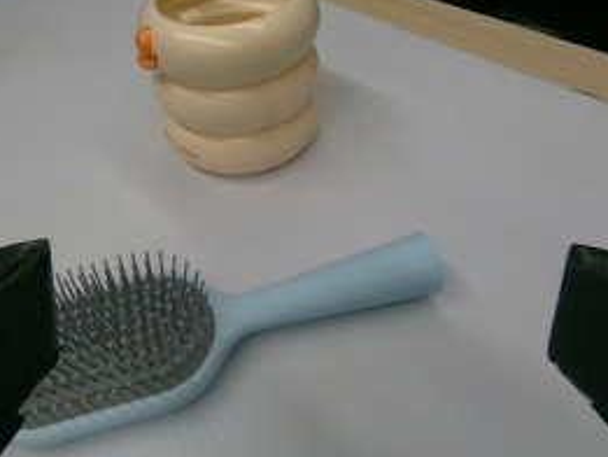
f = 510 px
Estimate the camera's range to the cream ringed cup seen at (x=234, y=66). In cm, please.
25.6 cm, roughly.
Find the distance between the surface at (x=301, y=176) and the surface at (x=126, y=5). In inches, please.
Around 11.8 in, point to point.
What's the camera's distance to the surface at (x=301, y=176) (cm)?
About 31.9 cm.
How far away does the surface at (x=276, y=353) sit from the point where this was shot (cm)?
Somewhere near 24.3 cm.
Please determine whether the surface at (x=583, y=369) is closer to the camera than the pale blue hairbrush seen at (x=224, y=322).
Yes.
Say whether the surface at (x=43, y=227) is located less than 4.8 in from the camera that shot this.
No.
